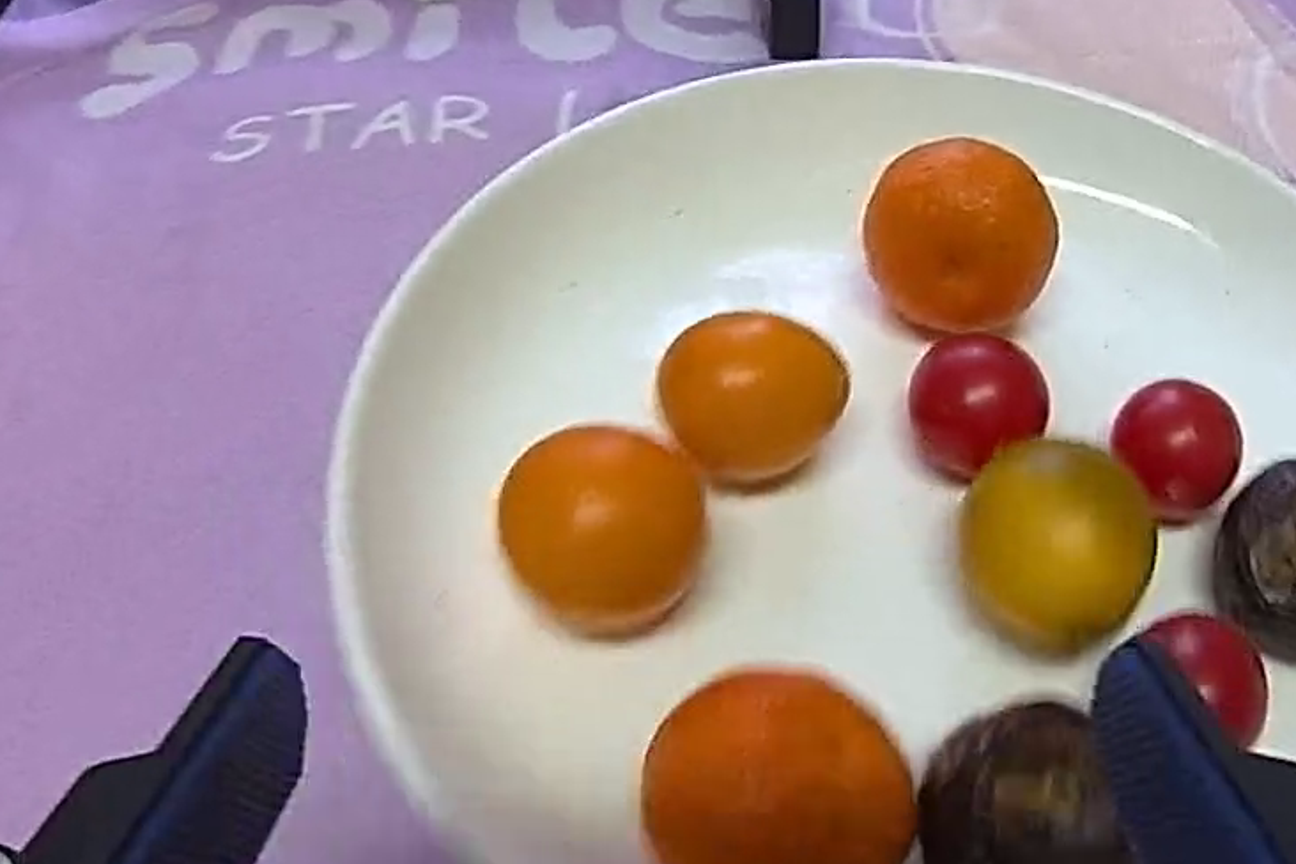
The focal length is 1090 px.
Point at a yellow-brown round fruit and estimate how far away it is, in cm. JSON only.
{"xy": [1050, 521], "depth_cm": 18.8}
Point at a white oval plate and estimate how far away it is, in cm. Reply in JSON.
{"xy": [716, 192], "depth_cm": 27.7}
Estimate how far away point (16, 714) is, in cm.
19.2
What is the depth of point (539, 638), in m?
0.20
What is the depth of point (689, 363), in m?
0.22
